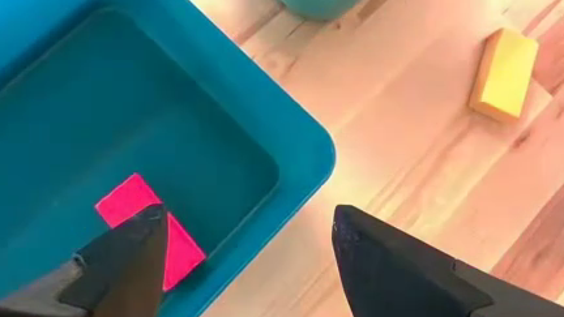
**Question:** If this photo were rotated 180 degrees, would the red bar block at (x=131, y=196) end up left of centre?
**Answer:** No.

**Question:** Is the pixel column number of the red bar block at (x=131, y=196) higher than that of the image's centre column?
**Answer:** No.

